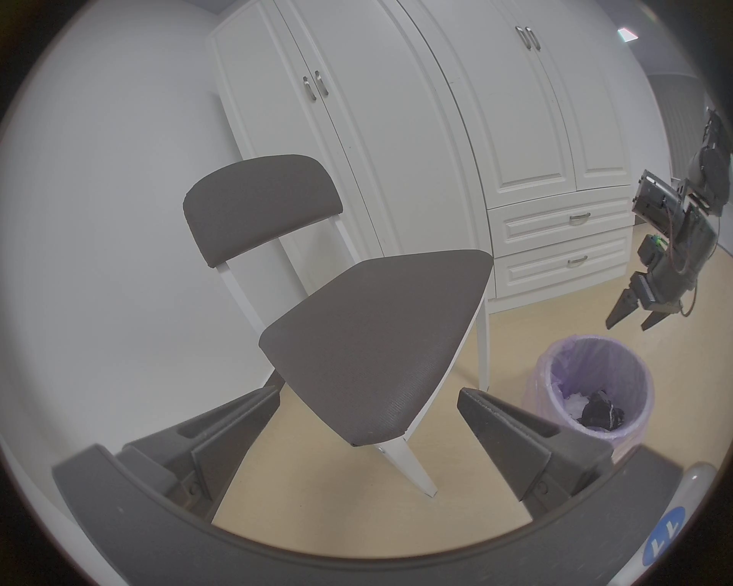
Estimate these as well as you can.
How far do you reckon pixel (x=338, y=472) is from pixel (x=366, y=221)? I need it in mm. No need to be exact.
Answer:
about 821 mm
How do pixel (x=341, y=291) and pixel (x=366, y=221) compare, which is closer to the camera?
Answer:
pixel (x=341, y=291)
From where this photo was taken, how far away is pixel (x=471, y=420)? I need it in mm. No need to be exact.
Answer:
about 76 mm
Find the depth of pixel (x=523, y=360). I need it in mm. No need to be exact.
Answer:
about 531 mm
How far apart, point to point, are pixel (x=341, y=291) and pixel (x=471, y=420)? I need it in mm. No need to be exact.
Answer:
about 356 mm
Where along the depth axis is pixel (x=338, y=472), counting from the camera? I need it in mm. No need to be exact.
Answer:
about 446 mm
